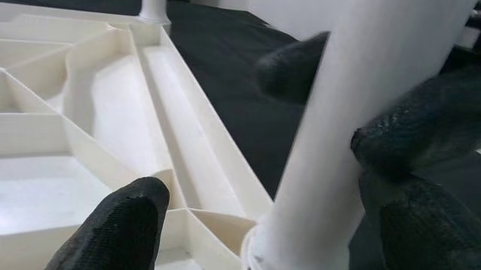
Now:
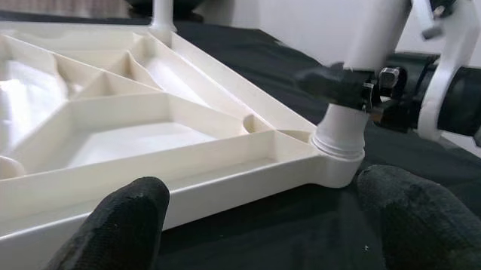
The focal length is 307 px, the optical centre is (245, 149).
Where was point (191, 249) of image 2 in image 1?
out of view
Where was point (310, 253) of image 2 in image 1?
out of view
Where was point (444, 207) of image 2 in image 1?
on the gripper
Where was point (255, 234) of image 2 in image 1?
out of view
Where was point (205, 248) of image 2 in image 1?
out of view
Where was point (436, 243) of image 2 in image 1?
on the gripper
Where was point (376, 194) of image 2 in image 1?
on the gripper
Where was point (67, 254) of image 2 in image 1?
on the gripper
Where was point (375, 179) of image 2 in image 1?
on the gripper
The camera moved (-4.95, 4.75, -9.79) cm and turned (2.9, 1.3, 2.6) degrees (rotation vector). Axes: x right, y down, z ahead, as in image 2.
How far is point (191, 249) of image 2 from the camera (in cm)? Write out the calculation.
Same point in image 1: out of view, so can't triangulate
Estimated depth ≈ 21.1 cm
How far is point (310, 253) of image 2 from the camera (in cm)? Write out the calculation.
Same point in image 1: out of view, so can't triangulate
Estimated depth ≈ 22.4 cm
